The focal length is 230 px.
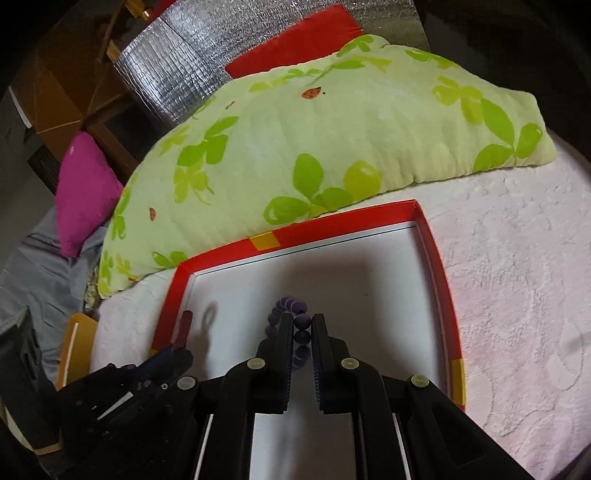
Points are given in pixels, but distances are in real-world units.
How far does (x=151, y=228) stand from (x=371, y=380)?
321 millimetres

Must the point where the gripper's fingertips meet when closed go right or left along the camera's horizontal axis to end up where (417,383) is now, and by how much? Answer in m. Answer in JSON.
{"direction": "right", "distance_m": 0.038}

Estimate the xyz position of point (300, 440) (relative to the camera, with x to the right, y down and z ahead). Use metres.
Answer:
(0.000, 0.120, 0.116)

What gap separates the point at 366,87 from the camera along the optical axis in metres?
0.154

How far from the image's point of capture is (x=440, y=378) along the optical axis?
0.342ft

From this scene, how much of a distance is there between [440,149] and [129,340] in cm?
47.6

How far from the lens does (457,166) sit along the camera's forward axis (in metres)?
0.164

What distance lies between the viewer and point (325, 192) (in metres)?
0.204

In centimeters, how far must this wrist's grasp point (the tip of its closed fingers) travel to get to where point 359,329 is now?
4.4

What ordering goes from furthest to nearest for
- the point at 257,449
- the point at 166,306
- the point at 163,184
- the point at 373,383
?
the point at 163,184, the point at 166,306, the point at 257,449, the point at 373,383

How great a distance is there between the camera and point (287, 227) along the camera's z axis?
19.6 cm

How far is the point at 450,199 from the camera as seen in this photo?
0.572ft

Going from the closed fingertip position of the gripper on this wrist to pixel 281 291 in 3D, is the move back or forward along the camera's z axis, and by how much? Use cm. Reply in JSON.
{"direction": "forward", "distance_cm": 6.2}

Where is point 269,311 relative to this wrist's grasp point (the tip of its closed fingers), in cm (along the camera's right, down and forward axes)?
(-2.6, 0.6, 5.6)

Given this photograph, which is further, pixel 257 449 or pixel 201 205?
pixel 201 205

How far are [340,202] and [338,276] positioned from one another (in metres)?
0.076

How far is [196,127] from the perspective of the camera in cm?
28.5

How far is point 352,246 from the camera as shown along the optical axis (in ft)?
0.608

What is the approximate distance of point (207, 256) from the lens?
0.779 feet

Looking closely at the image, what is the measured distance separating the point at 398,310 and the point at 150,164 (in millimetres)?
395

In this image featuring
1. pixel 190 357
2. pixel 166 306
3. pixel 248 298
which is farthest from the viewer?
pixel 166 306

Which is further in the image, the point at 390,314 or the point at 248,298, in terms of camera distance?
the point at 248,298

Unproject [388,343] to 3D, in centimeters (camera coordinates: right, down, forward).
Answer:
(5.7, 5.4, 13.3)

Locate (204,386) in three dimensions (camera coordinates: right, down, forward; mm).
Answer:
(-33, 44, 65)

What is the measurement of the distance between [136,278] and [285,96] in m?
0.385

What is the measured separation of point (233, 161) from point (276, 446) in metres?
0.258
